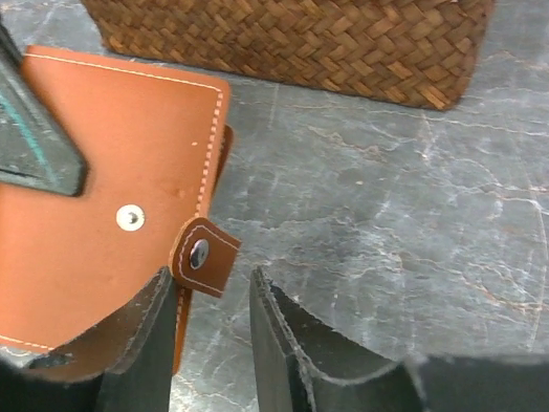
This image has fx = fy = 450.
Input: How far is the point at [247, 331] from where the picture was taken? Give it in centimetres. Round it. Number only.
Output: 23
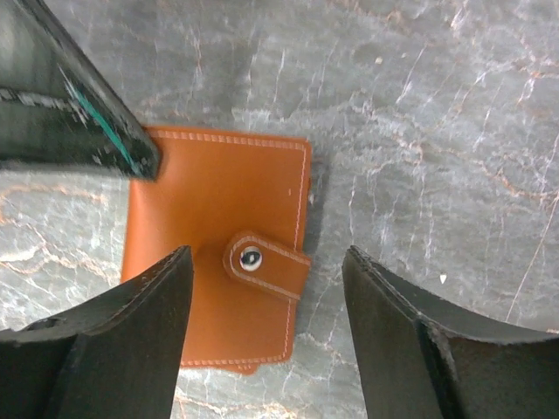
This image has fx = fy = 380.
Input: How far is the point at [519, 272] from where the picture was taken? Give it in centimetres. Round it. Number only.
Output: 17
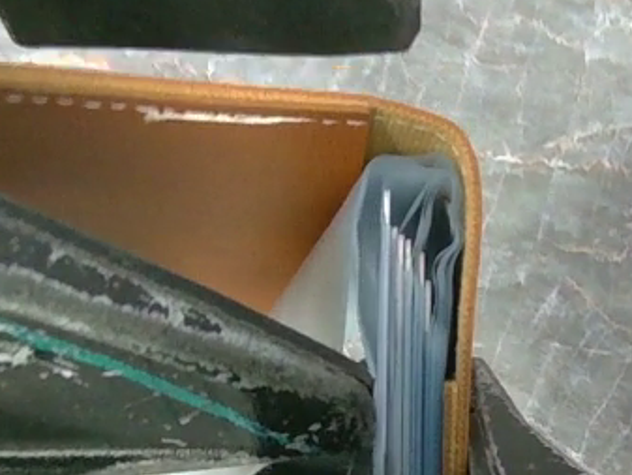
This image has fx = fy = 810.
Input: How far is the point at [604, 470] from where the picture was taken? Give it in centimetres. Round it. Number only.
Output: 21
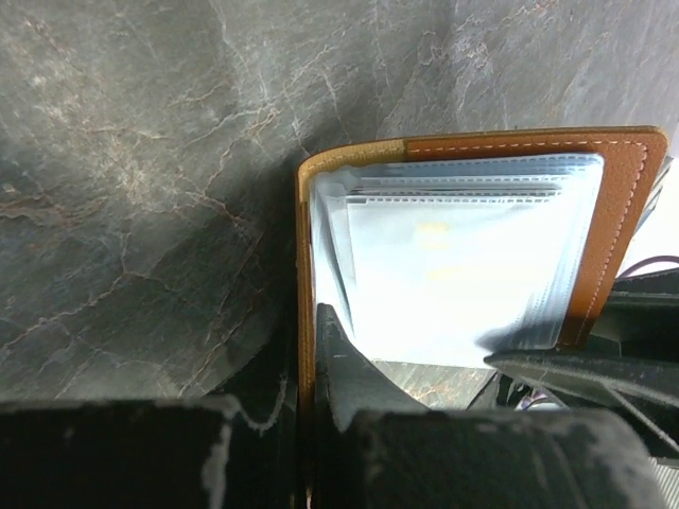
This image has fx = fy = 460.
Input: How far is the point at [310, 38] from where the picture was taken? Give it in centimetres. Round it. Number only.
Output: 12
